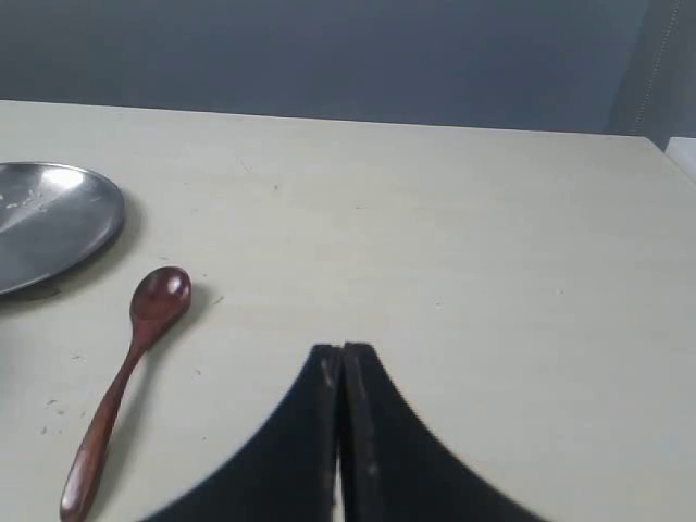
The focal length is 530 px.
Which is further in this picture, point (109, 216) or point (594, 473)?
point (109, 216)

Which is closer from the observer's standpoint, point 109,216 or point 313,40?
point 109,216

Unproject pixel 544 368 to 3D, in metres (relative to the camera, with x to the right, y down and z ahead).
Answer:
(0.128, 0.084, 0.348)

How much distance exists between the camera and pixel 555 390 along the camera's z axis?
0.33 m

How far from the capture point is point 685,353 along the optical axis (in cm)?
36.4

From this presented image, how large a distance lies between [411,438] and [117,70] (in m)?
0.91

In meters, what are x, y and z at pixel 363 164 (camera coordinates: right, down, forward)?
(0.019, -0.079, 0.571)

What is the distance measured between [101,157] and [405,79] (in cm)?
49.1

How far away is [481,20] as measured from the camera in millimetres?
815

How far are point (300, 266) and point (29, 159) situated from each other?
32.8cm

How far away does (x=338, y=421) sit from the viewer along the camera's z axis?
0.09 m

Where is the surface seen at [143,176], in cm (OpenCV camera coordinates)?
(-20.0, -6.1, 53.0)

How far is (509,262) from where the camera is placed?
0.44m

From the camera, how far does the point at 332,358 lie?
4.20 inches

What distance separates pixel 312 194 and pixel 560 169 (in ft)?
0.90

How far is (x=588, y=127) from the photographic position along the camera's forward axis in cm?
92.3

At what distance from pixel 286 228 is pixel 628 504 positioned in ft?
1.01

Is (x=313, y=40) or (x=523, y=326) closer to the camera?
(x=523, y=326)

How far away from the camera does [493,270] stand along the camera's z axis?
0.43 meters

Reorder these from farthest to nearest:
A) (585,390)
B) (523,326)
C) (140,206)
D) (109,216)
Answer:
1. (140,206)
2. (109,216)
3. (523,326)
4. (585,390)

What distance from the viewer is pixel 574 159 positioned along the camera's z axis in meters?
0.60

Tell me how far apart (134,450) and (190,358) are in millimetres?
67

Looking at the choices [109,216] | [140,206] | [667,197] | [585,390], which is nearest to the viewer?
[585,390]
